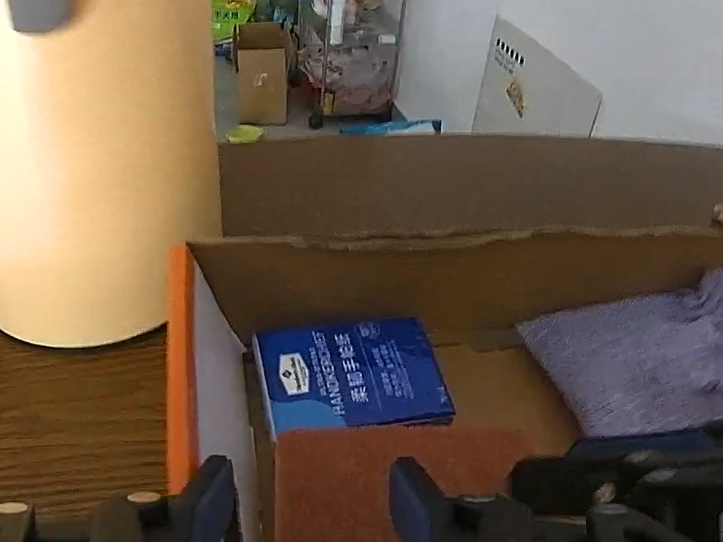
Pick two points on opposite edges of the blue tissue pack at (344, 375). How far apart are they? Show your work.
Physical size ≈ 7.4 cm
Edges: (261, 381), (439, 369)
Size in pixels = √((439 − 261)² + (381 − 369)²) = 178 px
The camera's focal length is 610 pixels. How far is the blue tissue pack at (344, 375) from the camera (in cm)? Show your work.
Distance = focal length × physical size / size in pixels = 610 × 7.4 / 178 = 25.4 cm
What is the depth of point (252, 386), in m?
0.253
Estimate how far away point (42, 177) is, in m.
0.221
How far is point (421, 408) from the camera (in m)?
0.237
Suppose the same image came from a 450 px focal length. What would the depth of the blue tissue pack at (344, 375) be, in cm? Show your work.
Distance = focal length × physical size / size in pixels = 450 × 7.4 / 178 = 18.7 cm
